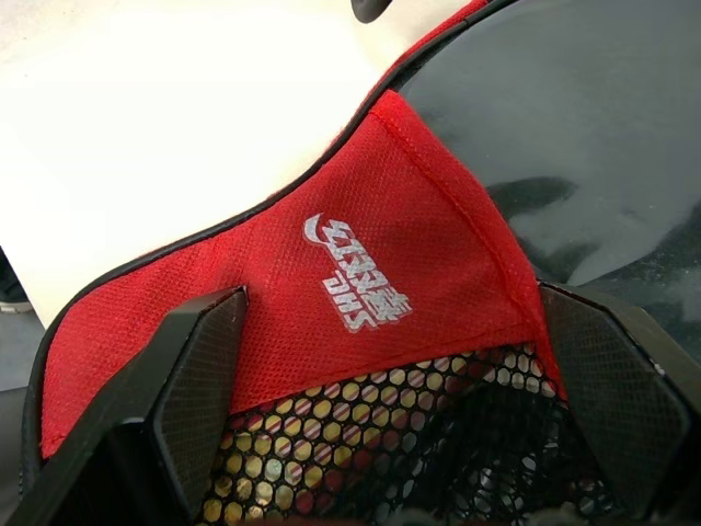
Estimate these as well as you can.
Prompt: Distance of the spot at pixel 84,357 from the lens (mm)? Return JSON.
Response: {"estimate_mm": 98}

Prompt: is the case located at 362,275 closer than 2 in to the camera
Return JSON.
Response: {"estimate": false}

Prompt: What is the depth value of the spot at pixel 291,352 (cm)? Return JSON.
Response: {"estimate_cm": 9.4}

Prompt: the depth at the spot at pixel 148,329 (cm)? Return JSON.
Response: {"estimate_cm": 10.1}

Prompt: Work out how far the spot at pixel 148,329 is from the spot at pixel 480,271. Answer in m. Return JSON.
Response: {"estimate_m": 0.080}

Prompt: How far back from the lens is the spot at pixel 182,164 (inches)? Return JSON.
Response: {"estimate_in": 5.1}

